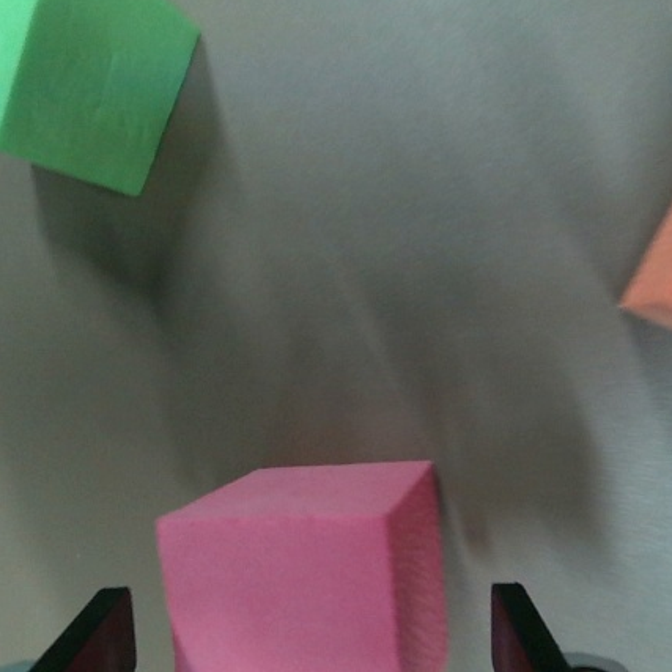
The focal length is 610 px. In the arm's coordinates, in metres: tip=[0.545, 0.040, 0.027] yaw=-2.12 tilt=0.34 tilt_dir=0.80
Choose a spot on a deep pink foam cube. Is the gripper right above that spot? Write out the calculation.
Deep pink foam cube: pixel (304, 598)
Spot straight below the gripper: (314, 593)
Error right in the picture: about 0.012 m
Error up in the picture: about 0.013 m
Picture right, in the arm's axes = (cos(yaw), sin(yaw)) = (cos(-2.12), sin(-2.12)) = (-0.522, -0.853)
Picture up, in the arm's axes = (-sin(yaw), cos(yaw)) = (0.853, -0.522)
Move = error right * picture right + error up * picture up = 0.012 * (-0.522, -0.853) + 0.013 * (0.853, -0.522) = (0.005, -0.017) m
New position = tip + move = (0.545, 0.040) + (0.005, -0.017) = (0.550, 0.023) m
Length of the move = sqrt(0.005^2 + (-0.017)^2) = 0.018 m
Lined up (within 0.02 m)? 0.018 < 0.02, so yes
